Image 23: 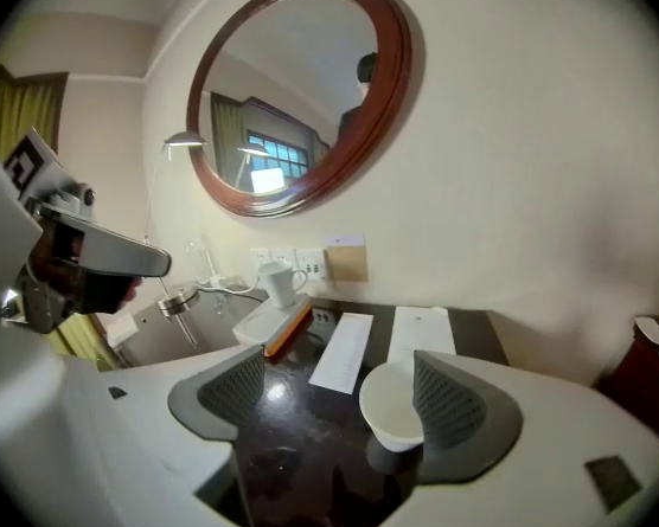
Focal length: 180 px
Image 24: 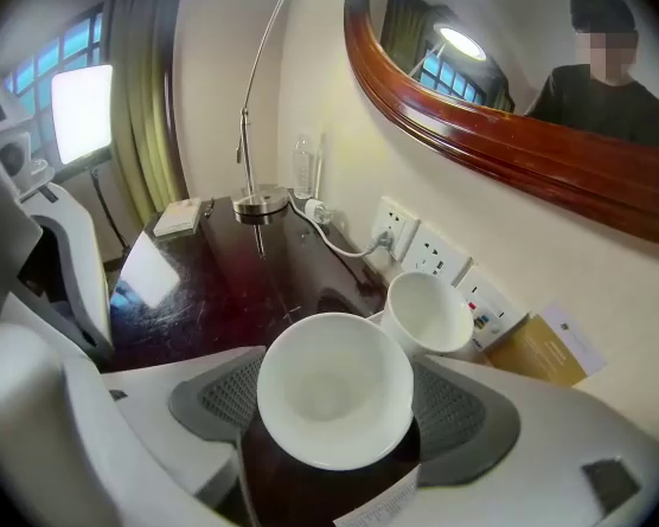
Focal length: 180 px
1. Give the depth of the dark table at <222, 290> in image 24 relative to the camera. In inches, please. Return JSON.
{"value_in": 11.5}
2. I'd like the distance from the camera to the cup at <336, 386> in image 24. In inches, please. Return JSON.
{"value_in": 3.7}
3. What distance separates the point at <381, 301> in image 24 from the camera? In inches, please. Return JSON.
{"value_in": 12.2}
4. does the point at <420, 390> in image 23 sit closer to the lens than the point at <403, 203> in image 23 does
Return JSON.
{"value": true}
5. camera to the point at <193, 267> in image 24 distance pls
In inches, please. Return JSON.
{"value_in": 12.7}
